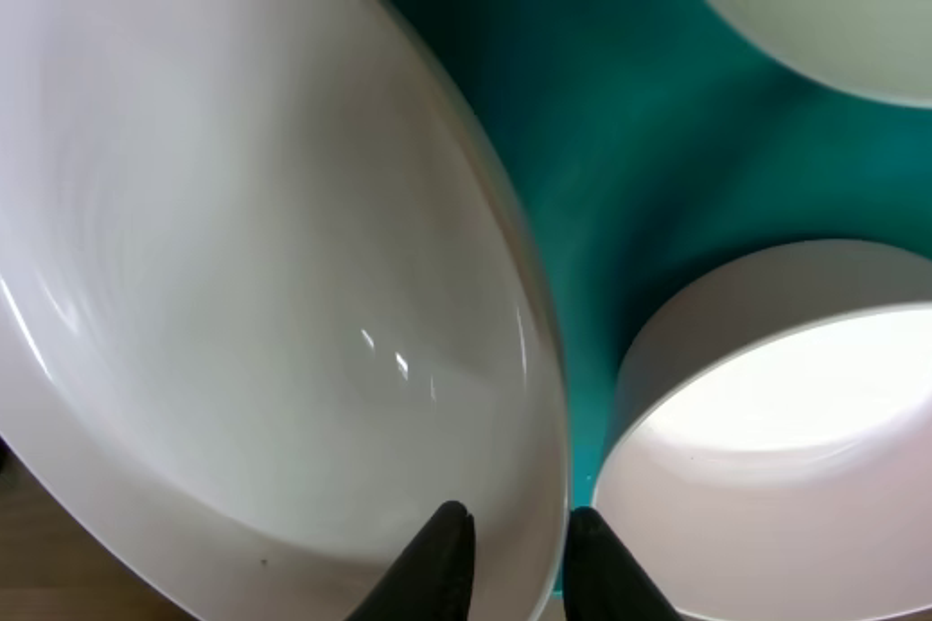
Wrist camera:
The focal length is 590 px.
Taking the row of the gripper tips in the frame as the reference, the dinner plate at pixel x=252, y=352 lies above it.
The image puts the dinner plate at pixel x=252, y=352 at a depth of 5 inches.
